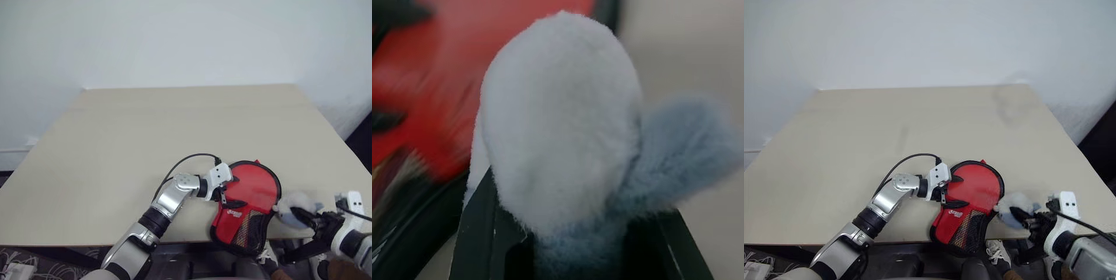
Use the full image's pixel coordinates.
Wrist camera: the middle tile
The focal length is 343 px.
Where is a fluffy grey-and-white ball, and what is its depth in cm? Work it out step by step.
Location: (581, 129)
Edge pixels: (491, 63), (646, 213)
Size in pixels = sqrt((646 - 491)^2 + (213 - 63)^2) = 216 px
Real size ≈ 4.1 cm
Depth = focal length * real size / size in pixels = 343 * 4.1 / 216 = 6.5 cm
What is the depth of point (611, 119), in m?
0.061
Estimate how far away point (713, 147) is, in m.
0.057
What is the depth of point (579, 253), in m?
0.061
